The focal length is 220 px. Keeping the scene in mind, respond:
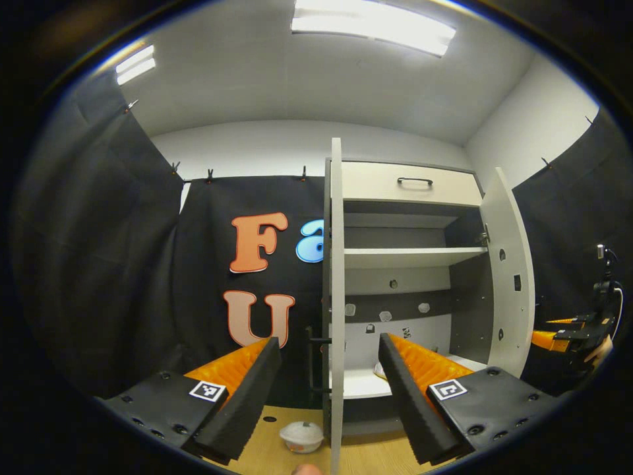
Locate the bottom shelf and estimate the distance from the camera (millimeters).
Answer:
(360, 384), 455 millimeters

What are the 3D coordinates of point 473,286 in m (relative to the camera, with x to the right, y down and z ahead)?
(0.547, 0.196, 0.569)

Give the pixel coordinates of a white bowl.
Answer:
[301,437]

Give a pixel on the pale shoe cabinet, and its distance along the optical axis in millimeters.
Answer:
(409, 182), 571 millimeters

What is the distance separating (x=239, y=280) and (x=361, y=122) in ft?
7.388

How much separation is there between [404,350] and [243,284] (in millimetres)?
878

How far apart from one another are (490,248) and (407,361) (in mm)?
613

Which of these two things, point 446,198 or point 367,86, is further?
point 367,86

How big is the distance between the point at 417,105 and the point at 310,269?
2238 millimetres

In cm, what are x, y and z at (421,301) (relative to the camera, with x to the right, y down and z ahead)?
(39.5, 27.8, 69.4)

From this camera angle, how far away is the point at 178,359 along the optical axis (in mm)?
612

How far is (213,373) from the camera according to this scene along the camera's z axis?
81mm

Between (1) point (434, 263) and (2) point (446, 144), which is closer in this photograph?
(1) point (434, 263)

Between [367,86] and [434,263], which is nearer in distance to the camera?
[434,263]

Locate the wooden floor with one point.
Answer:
(368,458)

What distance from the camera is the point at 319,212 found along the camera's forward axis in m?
1.015

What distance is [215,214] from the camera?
0.989 metres

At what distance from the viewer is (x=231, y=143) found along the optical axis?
6.100 ft

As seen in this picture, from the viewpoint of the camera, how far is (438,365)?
0.268 feet

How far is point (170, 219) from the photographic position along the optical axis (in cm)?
86.2

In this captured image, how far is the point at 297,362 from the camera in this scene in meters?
0.774
